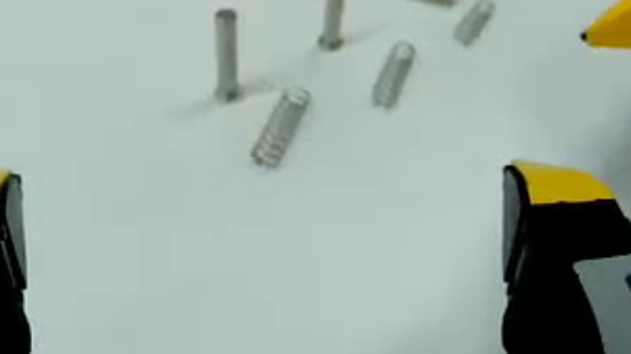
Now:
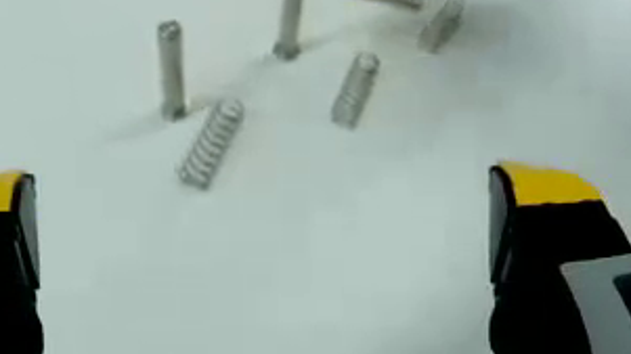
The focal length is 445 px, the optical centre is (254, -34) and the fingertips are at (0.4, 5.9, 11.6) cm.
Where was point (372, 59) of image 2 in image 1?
[408, 49]
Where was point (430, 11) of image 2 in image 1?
[463, 8]
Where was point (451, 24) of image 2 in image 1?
[483, 19]
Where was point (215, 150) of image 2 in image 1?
[283, 134]
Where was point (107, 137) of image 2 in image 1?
[167, 117]
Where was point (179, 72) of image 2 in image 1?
[233, 56]
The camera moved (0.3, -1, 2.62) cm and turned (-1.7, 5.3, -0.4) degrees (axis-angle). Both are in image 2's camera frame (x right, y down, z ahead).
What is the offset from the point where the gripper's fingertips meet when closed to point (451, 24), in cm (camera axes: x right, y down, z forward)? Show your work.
Match in image 1: (483, 19)
Lens distortion: too large to triangulate
Depth by eye ≈ 30.7 cm
Right of the camera ≈ 14.7 cm
Down from the camera ≈ 4.3 cm
From the fingertips = (right, down, depth) - fingertips = (14.7, 4.3, 30.7) - (0.4, 5.9, 11.6) = (14.3, -1.6, 19.1) cm
Would the fingertips close on that exact spot? no
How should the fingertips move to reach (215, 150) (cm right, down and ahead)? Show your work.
Match in image 1: (283, 134)
Lens distortion: too large to triangulate
Depth by eye ≈ 21.1 cm
Right of the camera ≈ -2.0 cm
Down from the camera ≈ 9.3 cm
From the fingertips = (right, down, depth) - fingertips = (-2.0, 9.3, 21.1) - (0.4, 5.9, 11.6) = (-2.4, 3.4, 9.5) cm
Would the fingertips close on that exact spot? no
